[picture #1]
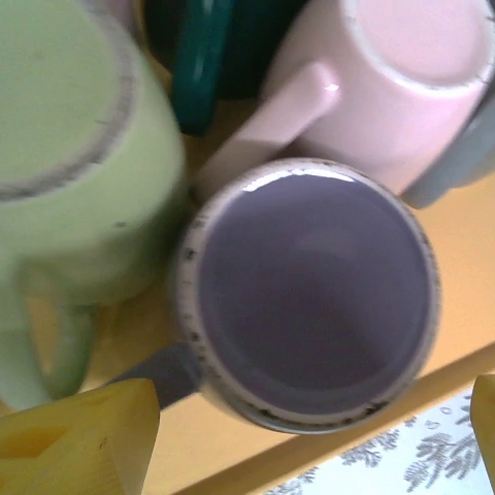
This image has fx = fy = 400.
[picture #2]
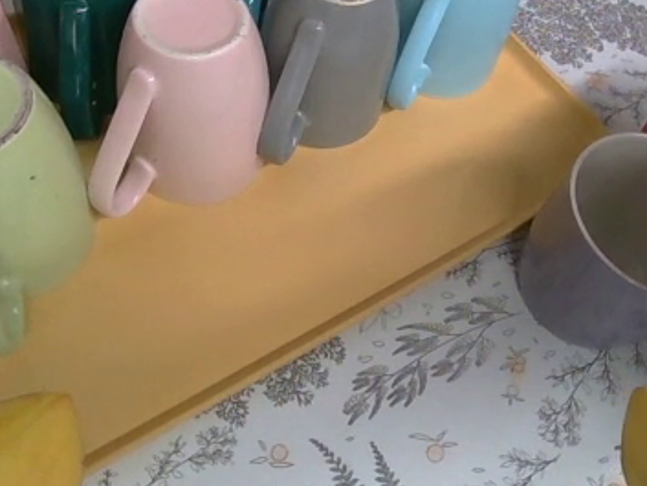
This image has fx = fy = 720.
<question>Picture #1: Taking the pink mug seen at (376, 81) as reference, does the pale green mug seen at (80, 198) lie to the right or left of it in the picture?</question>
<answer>left</answer>
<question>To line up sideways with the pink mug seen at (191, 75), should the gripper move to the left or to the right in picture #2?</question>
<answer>left</answer>
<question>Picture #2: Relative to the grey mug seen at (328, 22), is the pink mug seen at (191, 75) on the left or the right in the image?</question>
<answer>left</answer>
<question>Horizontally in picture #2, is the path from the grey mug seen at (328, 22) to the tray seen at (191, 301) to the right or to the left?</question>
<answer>left</answer>
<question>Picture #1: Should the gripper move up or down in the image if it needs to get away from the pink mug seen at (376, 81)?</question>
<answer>down</answer>
